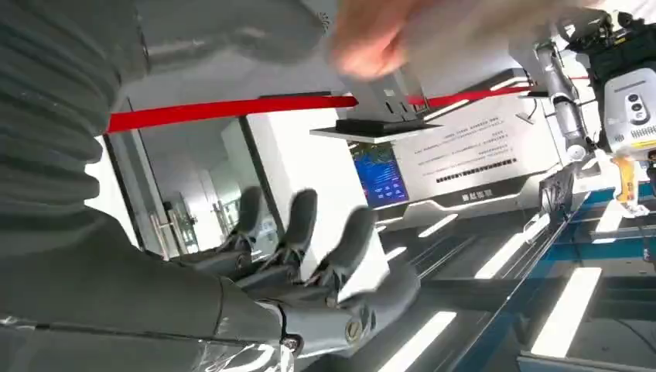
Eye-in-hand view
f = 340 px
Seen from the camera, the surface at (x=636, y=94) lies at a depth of 1.4 m.
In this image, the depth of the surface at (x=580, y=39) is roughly 1.6 m.
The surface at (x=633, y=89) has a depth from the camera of 1.4 m.
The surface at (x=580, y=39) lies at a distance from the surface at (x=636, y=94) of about 0.4 m.
